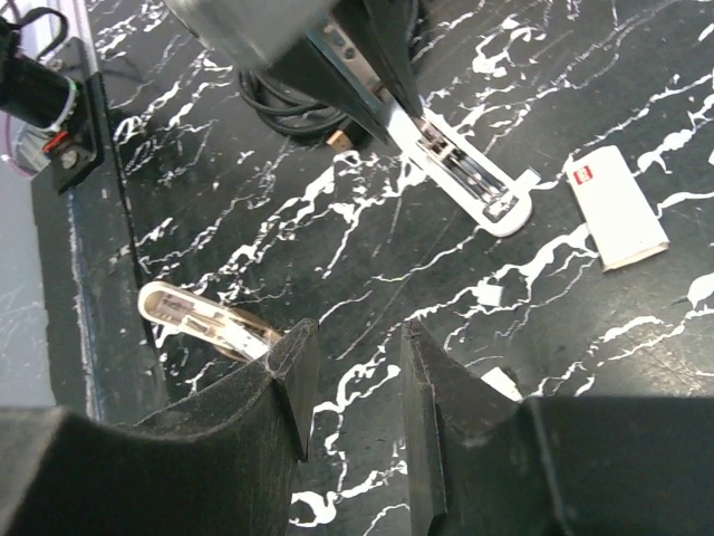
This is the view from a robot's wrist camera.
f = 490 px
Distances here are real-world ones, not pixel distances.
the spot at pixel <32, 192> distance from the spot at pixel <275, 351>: 56 centimeters.
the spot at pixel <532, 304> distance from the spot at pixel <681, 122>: 12 centimeters.
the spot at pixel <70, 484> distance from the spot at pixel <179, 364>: 35 centimeters.
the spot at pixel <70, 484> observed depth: 4 centimeters.
